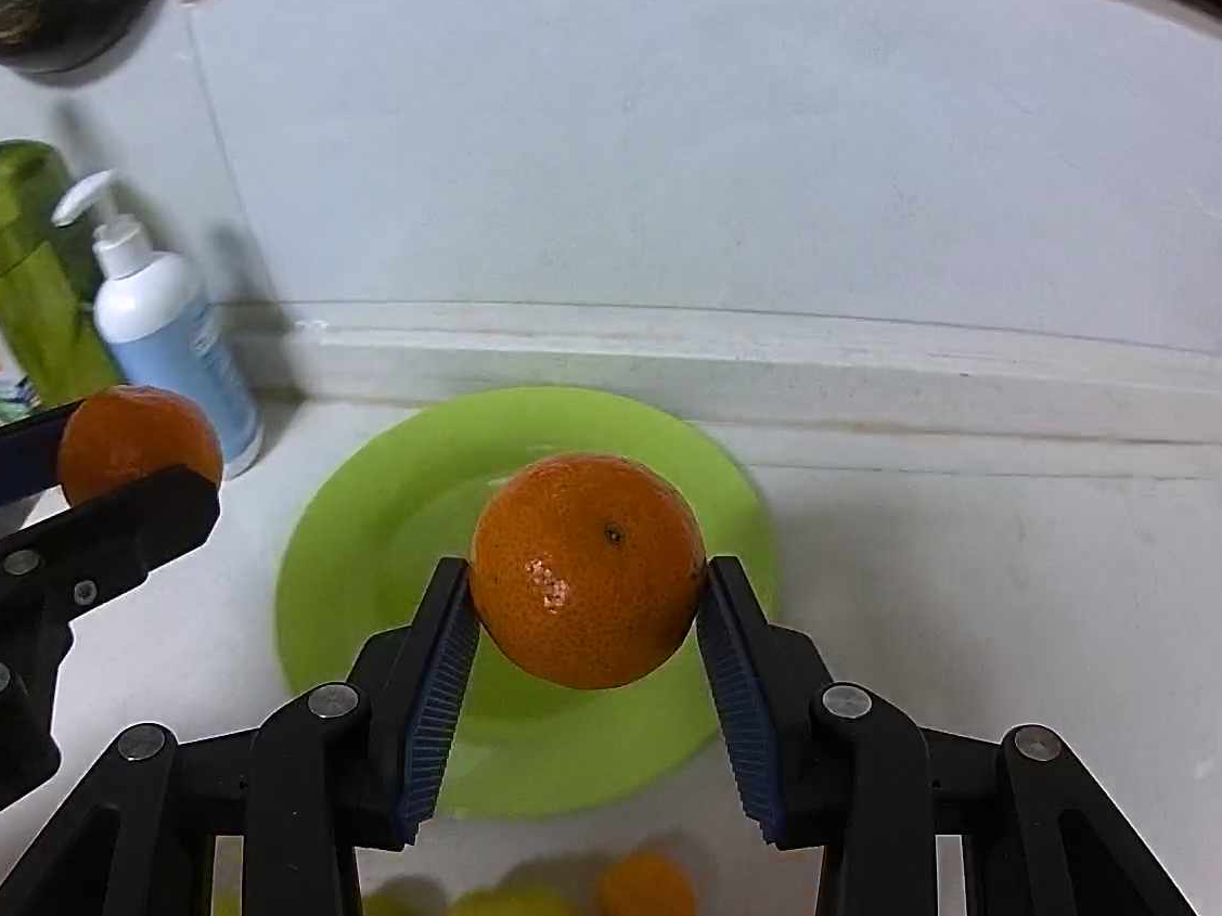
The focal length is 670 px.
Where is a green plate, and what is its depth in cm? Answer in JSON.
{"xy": [538, 747], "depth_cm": 22.6}
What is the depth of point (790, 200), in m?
0.285
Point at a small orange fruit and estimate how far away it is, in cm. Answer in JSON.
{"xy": [587, 551], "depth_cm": 10.2}
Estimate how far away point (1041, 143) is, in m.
0.237
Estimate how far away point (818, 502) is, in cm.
31.7
